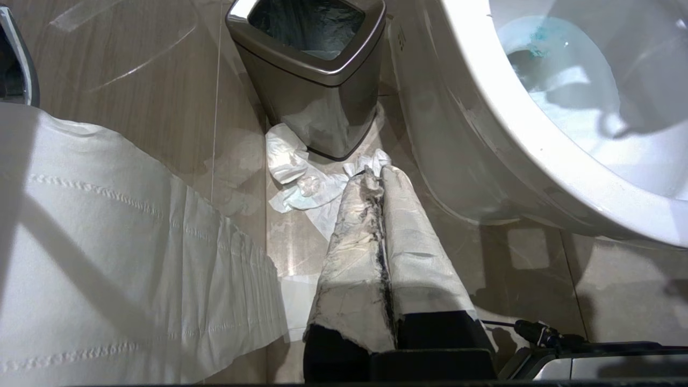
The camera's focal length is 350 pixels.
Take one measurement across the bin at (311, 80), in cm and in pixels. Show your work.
Physical span ≈ 22.0 cm
Endpoints: (251, 80), (378, 80)
Span in pixels = 378 - 251 = 127 px
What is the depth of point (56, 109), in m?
0.22
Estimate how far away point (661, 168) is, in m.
0.42
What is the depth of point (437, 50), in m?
0.42
